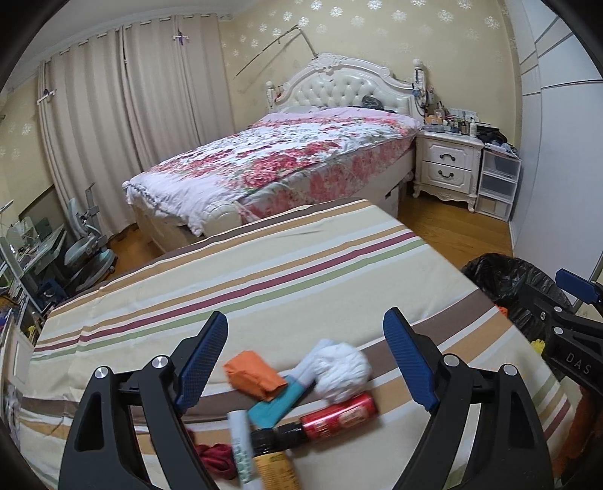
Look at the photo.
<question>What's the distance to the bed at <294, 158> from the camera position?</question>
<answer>0.738 metres</answer>
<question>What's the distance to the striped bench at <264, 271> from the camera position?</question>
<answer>0.291 metres</answer>
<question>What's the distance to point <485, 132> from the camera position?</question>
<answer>1.172 metres</answer>
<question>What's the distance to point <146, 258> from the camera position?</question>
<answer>1.676 metres</answer>
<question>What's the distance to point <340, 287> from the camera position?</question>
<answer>0.250 metres</answer>
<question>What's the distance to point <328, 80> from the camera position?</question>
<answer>1.893 metres</answer>
